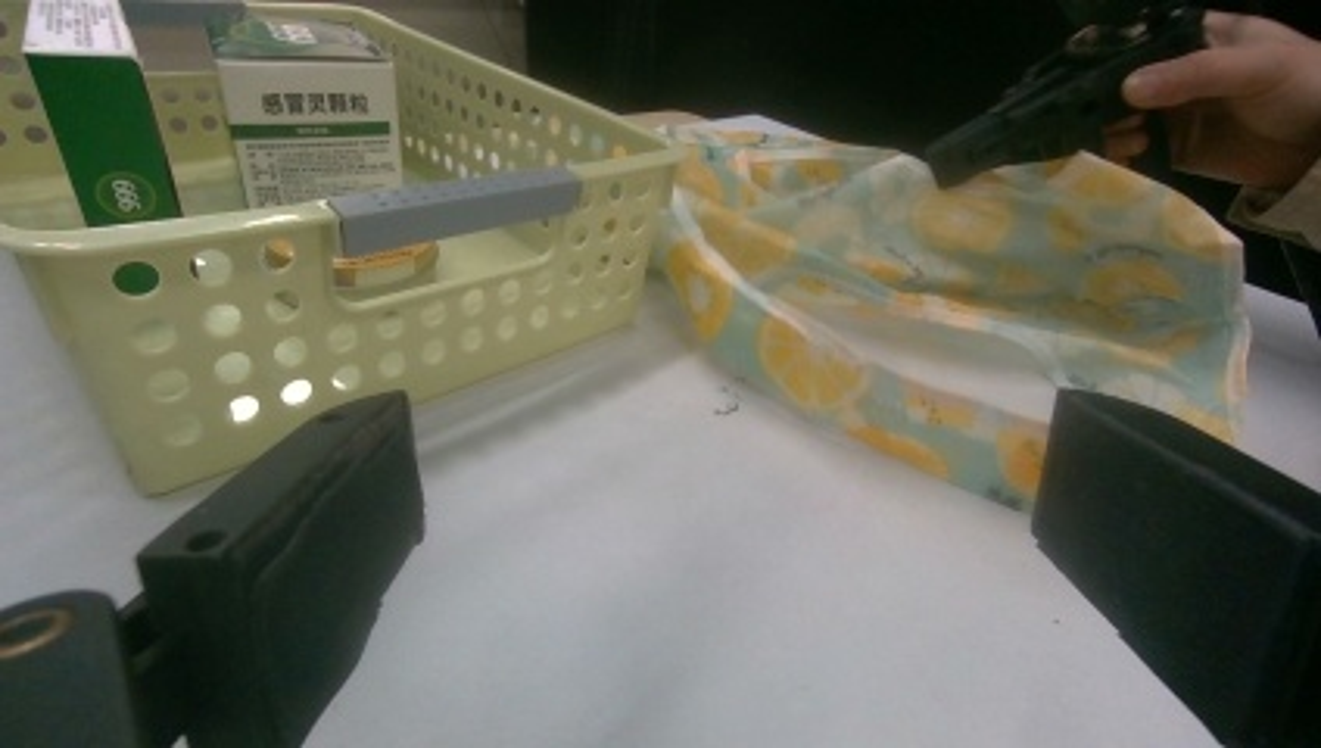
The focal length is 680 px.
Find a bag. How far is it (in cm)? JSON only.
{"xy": [964, 235], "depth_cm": 36.0}
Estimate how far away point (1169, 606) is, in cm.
7.1
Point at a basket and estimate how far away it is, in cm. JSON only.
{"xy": [154, 266], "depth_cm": 15.4}
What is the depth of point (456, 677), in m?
0.162
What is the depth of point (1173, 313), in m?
0.309
